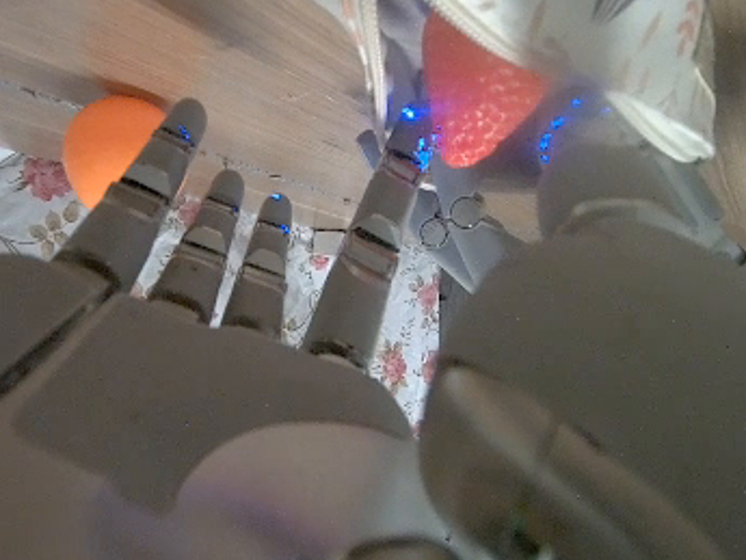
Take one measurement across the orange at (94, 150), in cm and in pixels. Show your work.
Physical span ≈ 5.8 cm
Endpoints: (72, 182), (133, 99)
Span in pixels = sqrt((133 - 72)^2 + (182 - 99)^2) = 103 px
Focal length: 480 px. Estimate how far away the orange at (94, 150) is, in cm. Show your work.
Distance = focal length * physical span / span in pixels = 480 * 5.8 / 103 = 27.0 cm
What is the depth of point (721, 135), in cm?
22.9
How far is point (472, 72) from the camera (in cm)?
12.5
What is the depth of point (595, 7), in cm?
9.9
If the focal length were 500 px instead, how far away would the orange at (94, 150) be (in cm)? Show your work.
Distance = focal length * physical span / span in pixels = 500 * 5.8 / 103 = 28.2 cm
